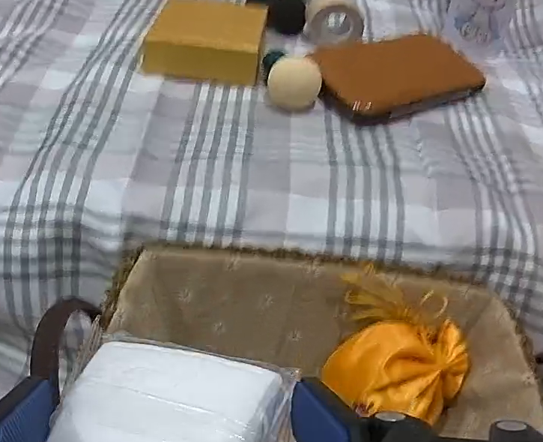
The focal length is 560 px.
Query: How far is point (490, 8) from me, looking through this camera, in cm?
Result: 48 cm.
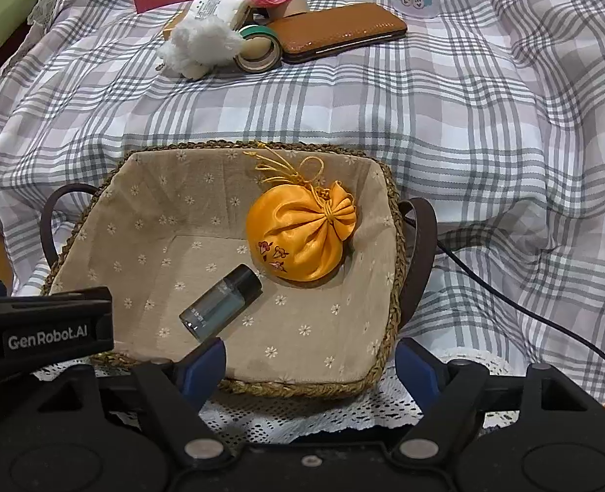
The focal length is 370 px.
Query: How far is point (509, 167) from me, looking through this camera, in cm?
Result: 26 cm.
